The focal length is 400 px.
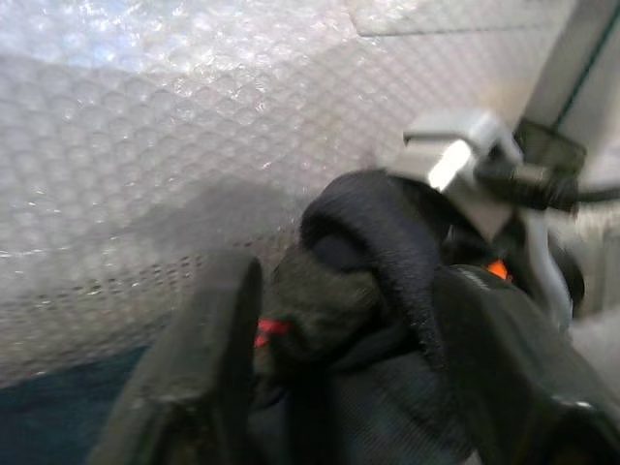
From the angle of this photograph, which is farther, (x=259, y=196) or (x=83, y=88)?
(x=259, y=196)

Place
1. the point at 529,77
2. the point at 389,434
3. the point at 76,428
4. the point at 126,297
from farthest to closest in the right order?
the point at 529,77 > the point at 76,428 > the point at 126,297 > the point at 389,434

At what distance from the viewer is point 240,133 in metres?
0.175

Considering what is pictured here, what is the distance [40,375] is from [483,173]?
9.11 inches

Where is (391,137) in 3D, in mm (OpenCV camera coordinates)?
(44, -56, 228)

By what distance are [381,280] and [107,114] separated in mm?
116

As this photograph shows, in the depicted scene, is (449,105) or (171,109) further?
(449,105)

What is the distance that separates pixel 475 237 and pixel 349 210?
0.166ft

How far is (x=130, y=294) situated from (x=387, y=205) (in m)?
0.142

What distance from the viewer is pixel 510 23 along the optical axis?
23.3 cm

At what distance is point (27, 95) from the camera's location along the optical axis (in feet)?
0.429

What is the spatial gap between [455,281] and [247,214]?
0.133 metres

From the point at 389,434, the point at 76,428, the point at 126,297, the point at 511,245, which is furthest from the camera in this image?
the point at 76,428

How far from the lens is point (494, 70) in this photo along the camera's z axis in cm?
25.0

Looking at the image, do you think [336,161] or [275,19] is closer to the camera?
[275,19]

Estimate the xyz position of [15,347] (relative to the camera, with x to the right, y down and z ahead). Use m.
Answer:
(-0.142, 0.054, 0.186)

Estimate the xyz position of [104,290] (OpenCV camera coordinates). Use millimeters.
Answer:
(-101, 27, 188)

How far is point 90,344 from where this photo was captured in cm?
20.7

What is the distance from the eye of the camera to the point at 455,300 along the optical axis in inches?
3.49

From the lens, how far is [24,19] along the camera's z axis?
0.122m

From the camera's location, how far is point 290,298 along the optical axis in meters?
0.148

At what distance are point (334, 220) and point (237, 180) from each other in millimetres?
74

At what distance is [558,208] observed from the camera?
4.35 inches
